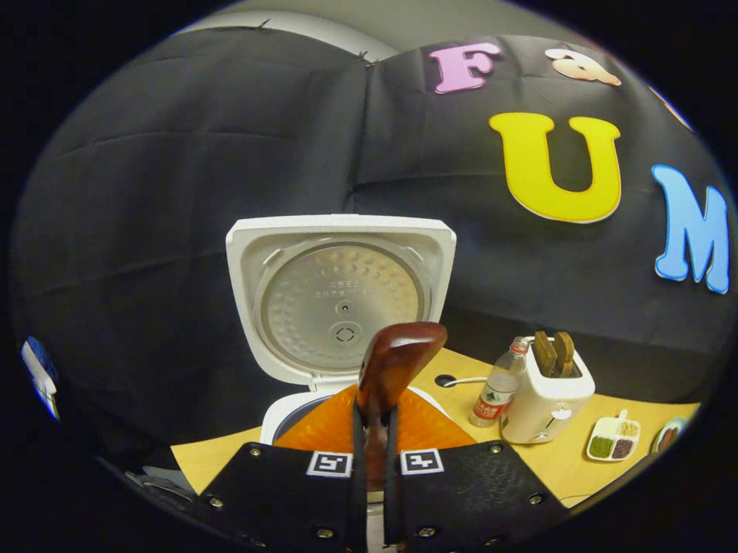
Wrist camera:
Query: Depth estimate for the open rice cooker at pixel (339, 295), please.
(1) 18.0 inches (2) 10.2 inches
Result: 2
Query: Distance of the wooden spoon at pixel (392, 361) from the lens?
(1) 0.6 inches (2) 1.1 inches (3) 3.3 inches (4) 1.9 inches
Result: 3
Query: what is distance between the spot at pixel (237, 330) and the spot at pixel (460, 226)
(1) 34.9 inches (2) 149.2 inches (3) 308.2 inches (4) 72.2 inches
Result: 1
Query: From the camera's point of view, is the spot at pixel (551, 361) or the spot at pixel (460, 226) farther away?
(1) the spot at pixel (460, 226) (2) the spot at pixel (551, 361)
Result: 1
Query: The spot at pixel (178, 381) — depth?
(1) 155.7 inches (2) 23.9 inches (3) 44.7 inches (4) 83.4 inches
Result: 2
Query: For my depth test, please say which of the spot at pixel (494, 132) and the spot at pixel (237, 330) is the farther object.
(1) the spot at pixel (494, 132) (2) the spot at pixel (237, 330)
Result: 2
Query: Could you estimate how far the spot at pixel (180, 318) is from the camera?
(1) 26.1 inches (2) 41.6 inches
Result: 1
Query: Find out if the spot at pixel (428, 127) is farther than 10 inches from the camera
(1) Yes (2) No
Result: 1
